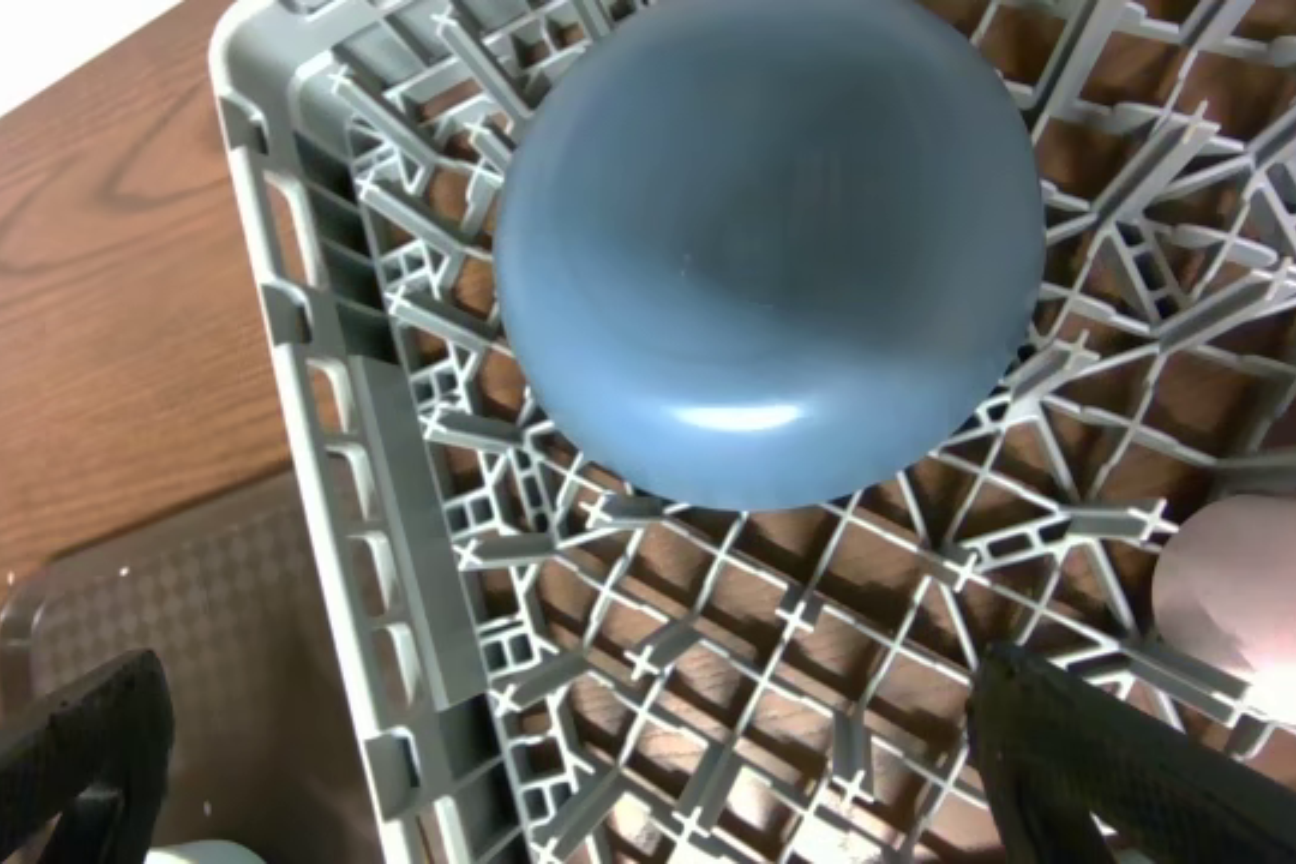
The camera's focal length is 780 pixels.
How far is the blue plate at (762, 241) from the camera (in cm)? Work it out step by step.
True span ≈ 18.1 cm
Edges: (495, 255), (1042, 255)
Apparent span = 1042 − 495 = 547 px
Distance = focal length × true span / apparent span = 780 × 18.1 / 547 = 25.8 cm
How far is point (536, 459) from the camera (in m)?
0.365
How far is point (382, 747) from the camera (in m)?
0.294
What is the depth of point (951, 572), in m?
0.303
